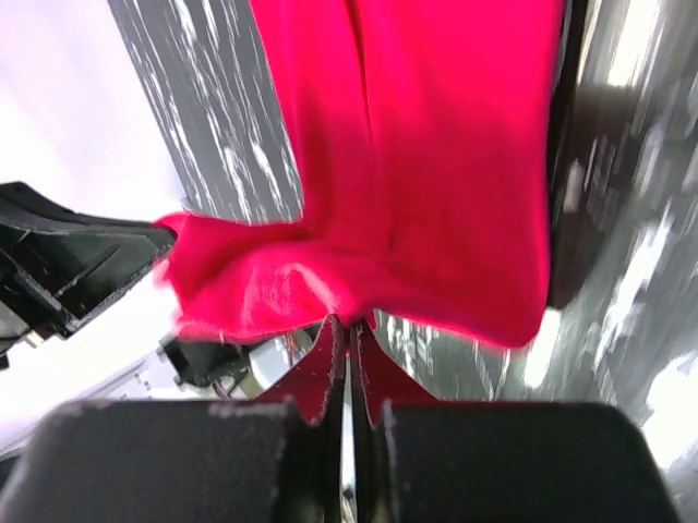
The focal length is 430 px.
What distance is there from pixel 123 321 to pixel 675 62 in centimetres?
87.1

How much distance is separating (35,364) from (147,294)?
0.695ft

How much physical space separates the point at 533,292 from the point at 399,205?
83 mm

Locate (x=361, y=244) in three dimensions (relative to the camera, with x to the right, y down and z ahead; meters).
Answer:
(0.005, -0.013, 0.253)

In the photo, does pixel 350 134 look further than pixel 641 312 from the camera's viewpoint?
Yes

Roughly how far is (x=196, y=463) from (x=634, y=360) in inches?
8.34

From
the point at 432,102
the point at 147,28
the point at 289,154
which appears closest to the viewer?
the point at 432,102

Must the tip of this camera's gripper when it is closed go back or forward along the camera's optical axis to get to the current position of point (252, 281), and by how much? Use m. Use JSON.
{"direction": "forward", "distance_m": 0.054}

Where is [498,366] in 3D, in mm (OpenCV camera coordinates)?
(93, 64, 272)

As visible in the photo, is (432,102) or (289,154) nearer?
(432,102)

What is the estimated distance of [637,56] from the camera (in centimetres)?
13.3

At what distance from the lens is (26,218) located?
0.24m

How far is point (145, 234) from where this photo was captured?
261 millimetres

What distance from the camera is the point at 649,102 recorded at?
0.448 feet

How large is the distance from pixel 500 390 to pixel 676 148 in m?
0.19

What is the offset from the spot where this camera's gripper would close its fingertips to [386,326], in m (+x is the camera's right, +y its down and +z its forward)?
(0.031, 0.033, 0.221)

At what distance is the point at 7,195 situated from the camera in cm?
25.2

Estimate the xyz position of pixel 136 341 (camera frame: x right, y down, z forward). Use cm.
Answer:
(-42.9, 14.9, 84.0)

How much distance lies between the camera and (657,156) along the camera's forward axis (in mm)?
142

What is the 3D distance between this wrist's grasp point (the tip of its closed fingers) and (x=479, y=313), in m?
0.08

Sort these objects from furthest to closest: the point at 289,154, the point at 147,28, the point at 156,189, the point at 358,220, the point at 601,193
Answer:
the point at 156,189
the point at 147,28
the point at 289,154
the point at 358,220
the point at 601,193

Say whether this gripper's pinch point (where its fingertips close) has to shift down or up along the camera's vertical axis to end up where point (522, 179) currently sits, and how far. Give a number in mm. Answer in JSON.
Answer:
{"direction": "up", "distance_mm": 56}

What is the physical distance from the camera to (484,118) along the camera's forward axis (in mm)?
178

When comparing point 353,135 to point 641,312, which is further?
point 353,135

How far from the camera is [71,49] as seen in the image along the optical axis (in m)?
0.56

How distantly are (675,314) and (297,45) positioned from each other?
0.728 feet

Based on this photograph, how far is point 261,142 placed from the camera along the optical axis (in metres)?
0.38
